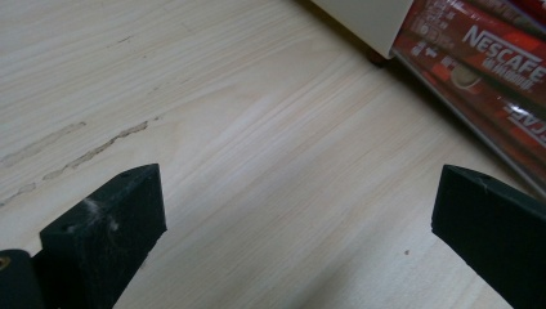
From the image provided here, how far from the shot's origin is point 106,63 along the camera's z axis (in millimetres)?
195

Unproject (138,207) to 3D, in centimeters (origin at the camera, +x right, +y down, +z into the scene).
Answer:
(-3.5, 1.4, 7.3)

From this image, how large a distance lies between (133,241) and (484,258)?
9.1 cm

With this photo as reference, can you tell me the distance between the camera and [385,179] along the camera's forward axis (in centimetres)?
15.9

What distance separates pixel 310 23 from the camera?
0.745ft

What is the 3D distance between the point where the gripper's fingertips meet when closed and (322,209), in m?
0.04

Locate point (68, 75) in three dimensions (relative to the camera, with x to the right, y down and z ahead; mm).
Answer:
(-138, -54, 188)

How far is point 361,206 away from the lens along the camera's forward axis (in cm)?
15.0

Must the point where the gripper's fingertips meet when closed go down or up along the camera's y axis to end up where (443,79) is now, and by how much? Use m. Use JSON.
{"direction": "up", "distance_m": 0.051}

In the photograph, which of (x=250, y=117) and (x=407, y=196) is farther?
(x=250, y=117)

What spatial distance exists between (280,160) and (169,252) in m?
0.07

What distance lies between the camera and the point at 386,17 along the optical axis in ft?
0.55

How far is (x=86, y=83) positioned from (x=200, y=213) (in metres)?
0.12

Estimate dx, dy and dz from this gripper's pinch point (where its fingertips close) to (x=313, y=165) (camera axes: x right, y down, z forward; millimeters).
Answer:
(14, -1, 48)

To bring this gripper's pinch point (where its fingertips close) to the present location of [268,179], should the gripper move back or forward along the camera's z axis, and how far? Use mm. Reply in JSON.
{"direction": "forward", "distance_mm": 42}

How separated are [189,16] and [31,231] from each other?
0.597 ft

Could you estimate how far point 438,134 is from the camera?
177 millimetres

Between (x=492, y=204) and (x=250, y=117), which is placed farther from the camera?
(x=250, y=117)

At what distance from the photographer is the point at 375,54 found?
0.654 feet

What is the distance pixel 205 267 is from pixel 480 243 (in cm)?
10.9

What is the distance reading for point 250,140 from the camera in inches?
6.62

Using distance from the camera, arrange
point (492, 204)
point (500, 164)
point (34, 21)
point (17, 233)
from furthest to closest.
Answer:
point (34, 21) > point (500, 164) > point (17, 233) > point (492, 204)

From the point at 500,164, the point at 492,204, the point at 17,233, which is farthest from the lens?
the point at 500,164

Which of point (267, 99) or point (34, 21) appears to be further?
point (34, 21)

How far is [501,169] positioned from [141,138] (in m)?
0.22

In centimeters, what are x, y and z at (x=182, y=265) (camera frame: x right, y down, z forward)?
(-4.3, 5.3, 13.2)

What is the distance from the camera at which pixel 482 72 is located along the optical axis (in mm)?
144
